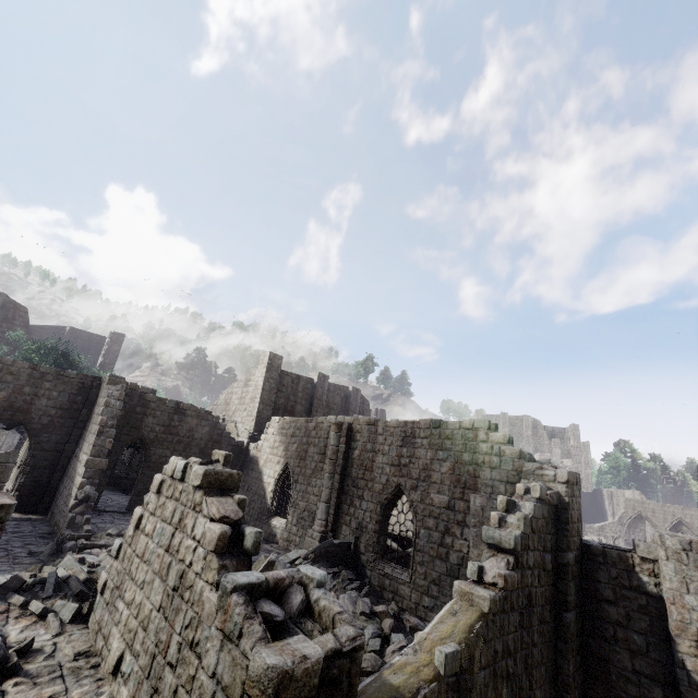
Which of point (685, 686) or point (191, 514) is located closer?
point (191, 514)

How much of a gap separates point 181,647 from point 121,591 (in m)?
3.25

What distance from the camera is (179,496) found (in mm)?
6984

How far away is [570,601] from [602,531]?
48.7 meters

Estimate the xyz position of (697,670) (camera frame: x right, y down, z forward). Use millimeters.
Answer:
(8346, 7693, 8359)

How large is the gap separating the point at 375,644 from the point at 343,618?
5801 millimetres

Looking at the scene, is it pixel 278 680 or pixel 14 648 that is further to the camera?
pixel 14 648

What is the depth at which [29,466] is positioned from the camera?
1684 cm

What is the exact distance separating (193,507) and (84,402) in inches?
656

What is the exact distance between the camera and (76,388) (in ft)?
61.0

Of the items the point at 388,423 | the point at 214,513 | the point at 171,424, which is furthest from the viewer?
the point at 171,424

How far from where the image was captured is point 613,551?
1015 centimetres

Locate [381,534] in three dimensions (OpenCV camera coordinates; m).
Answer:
(1.35, 7.81, 14.66)

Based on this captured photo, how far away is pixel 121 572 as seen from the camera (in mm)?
7723

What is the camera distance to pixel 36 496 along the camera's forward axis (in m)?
16.9

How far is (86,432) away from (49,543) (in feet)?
19.4

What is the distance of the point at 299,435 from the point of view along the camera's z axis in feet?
67.6

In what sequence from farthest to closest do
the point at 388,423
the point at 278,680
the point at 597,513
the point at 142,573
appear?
the point at 597,513 → the point at 388,423 → the point at 142,573 → the point at 278,680

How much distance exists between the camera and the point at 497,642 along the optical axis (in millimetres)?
7289

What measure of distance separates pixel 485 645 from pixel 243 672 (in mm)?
5631

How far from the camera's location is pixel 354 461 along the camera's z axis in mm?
16922

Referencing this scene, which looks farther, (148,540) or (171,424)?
(171,424)

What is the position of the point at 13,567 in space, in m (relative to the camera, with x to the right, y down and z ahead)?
(-10.10, 6.59, 10.52)
